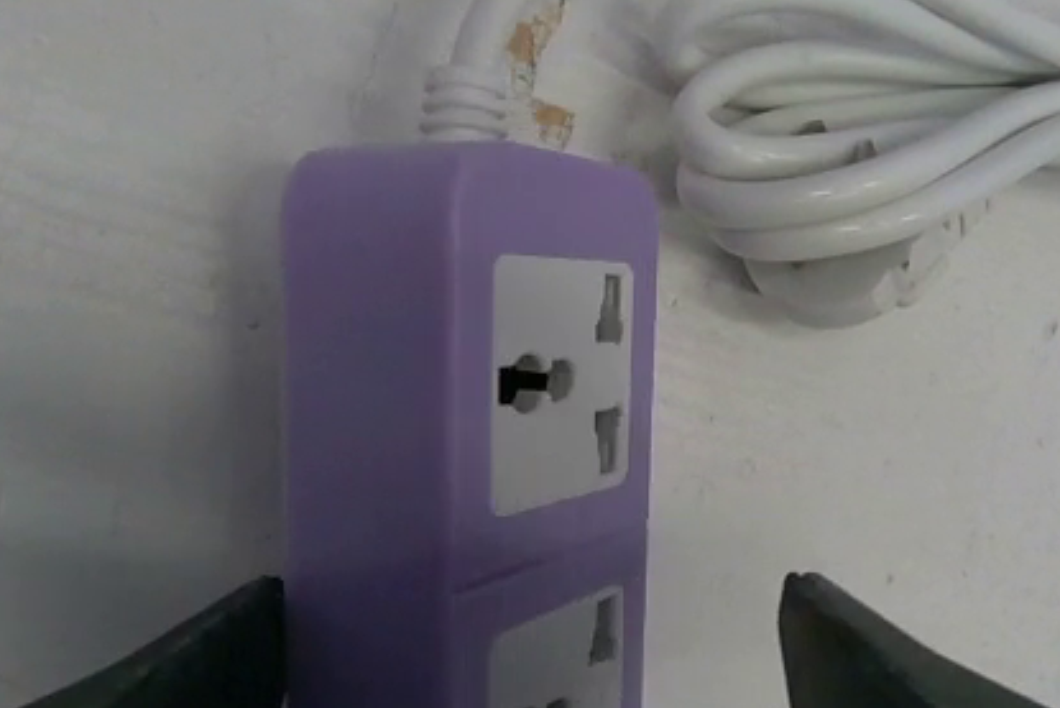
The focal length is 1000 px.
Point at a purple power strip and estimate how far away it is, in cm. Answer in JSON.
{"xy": [374, 443], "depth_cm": 11.9}
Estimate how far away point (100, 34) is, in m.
0.143
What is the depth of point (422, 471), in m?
0.116
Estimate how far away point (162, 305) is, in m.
0.151
